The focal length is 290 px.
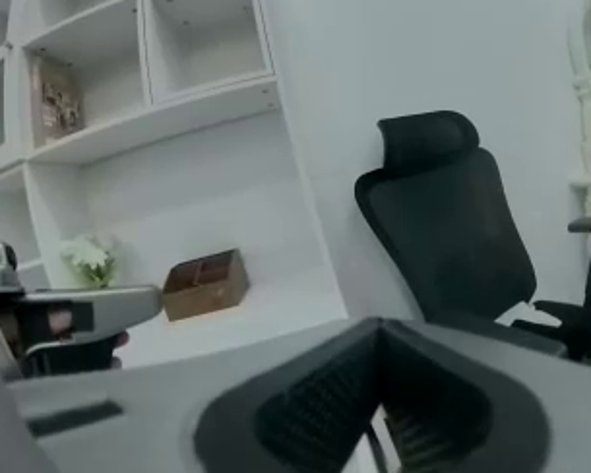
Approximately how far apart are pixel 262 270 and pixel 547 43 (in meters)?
1.37

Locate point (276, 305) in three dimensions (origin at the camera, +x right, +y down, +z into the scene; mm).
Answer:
(-48, 161, 719)

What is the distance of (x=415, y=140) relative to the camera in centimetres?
70.9

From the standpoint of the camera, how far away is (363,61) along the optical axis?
76.1 centimetres

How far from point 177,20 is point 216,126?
325 mm

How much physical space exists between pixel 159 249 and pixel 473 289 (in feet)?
2.96

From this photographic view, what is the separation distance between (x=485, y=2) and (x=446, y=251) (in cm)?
93.1

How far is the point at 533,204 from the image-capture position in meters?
0.82

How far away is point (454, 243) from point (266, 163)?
1.890 feet

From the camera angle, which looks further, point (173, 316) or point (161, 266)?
point (161, 266)

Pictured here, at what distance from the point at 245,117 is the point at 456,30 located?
760 mm

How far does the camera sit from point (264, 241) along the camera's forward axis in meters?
0.89

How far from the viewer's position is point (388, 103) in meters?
0.78

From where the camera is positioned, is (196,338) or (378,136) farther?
(378,136)

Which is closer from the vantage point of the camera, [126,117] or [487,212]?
[126,117]

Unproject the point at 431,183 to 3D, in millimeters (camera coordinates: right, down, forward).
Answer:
(369, -142, 740)

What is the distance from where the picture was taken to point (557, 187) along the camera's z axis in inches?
31.55

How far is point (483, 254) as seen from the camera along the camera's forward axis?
0.71 m

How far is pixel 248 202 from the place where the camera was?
869 mm

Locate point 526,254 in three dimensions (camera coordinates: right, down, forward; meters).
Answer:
(0.680, 0.086, 0.711)

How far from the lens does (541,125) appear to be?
765mm
